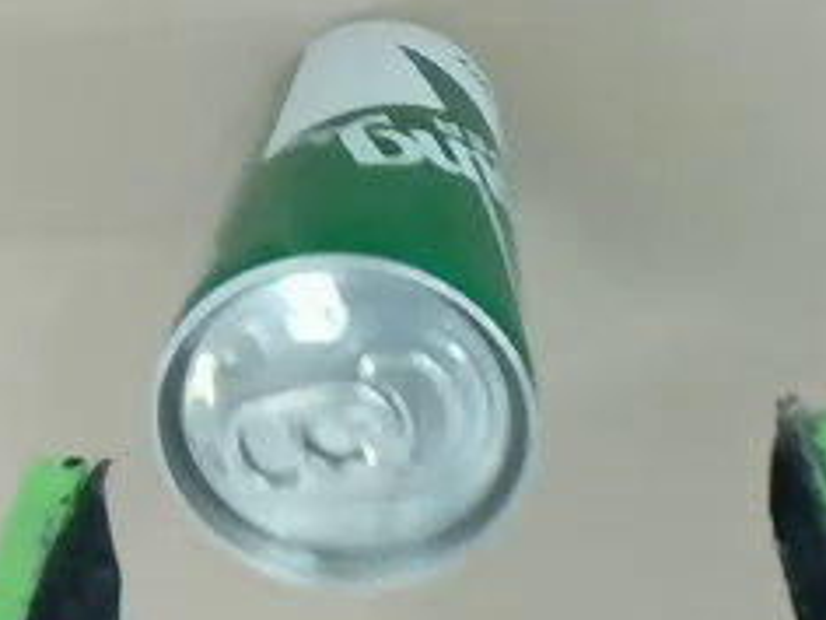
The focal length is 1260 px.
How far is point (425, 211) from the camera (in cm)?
17.7
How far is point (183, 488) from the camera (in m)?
0.167
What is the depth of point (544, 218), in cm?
29.8
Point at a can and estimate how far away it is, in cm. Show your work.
Position in the image: (355, 317)
Endpoints: (190, 301), (519, 301)
Apparent span = 519 − 190 = 329 px
True span ≈ 4.4 cm
Depth = focal length × true span ÷ apparent span = 1260 × 4.4 ÷ 329 = 16.9 cm
